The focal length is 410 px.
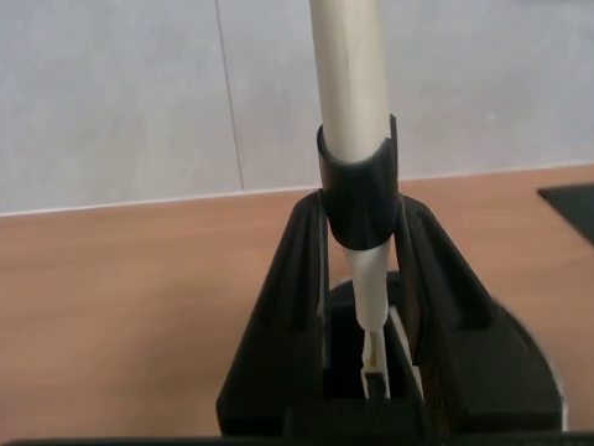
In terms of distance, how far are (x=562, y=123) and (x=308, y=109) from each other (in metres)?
0.475

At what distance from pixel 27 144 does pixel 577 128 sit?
92.7cm

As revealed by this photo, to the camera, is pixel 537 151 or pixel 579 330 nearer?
pixel 579 330

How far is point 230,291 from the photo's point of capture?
52.1 cm

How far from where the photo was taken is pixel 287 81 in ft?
2.037

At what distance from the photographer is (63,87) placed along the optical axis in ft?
1.932

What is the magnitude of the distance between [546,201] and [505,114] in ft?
0.586

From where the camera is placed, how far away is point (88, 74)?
0.583 m

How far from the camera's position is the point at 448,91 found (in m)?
0.659

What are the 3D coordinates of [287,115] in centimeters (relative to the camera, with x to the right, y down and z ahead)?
(-1.4, -17.3, 65.6)

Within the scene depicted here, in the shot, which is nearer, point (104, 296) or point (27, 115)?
point (104, 296)

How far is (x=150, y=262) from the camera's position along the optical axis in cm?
56.4

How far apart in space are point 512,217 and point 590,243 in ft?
0.382

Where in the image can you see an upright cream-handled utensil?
(345, 74)

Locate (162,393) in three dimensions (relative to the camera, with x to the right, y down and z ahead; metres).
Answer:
(-0.133, 0.169, 0.408)

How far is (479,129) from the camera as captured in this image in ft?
2.348

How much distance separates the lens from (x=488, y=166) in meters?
0.772

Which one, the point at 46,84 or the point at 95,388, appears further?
the point at 46,84
